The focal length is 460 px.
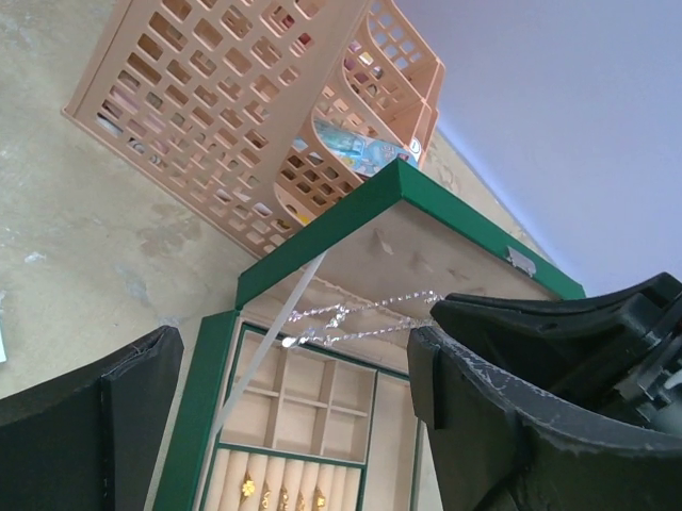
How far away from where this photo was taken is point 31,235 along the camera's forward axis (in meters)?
0.316

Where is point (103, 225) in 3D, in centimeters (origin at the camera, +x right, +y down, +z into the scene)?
(-18.6, -2.4, 35.0)

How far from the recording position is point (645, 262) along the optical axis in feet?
2.706

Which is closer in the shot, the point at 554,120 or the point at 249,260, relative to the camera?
the point at 249,260

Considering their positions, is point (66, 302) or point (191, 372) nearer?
point (66, 302)

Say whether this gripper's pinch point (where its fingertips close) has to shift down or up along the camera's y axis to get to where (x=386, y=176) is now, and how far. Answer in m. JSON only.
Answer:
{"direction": "up", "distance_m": 0.071}

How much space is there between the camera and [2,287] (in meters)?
0.298

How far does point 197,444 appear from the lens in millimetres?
314

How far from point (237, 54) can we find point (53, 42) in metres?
0.208

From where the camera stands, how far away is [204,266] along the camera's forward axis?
39.9 centimetres

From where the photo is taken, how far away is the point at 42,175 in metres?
0.328

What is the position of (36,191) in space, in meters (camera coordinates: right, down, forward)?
(-0.223, -0.047, 0.324)

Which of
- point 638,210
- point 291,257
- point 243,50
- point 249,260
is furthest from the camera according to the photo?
point 638,210

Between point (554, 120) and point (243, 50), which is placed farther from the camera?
point (554, 120)

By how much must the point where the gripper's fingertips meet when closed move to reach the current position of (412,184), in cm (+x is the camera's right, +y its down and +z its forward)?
(5.2, -6.5, 10.7)

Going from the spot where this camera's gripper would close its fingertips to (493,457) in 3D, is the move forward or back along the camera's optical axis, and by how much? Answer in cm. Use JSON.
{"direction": "back", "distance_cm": 6.2}

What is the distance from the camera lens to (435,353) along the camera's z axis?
0.417 feet

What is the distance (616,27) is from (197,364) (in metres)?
0.582

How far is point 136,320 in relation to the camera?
1.154ft

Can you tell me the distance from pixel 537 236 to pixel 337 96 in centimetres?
55.5

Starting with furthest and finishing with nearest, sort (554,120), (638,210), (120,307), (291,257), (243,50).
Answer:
(638,210) → (554,120) → (120,307) → (291,257) → (243,50)

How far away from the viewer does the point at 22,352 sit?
298 millimetres

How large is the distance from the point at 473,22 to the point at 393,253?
1.338 ft

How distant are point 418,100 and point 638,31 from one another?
266mm

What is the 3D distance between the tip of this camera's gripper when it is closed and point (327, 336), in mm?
249

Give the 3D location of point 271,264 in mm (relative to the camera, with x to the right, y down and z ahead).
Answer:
(-51, 7, 333)

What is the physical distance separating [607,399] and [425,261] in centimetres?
15.7
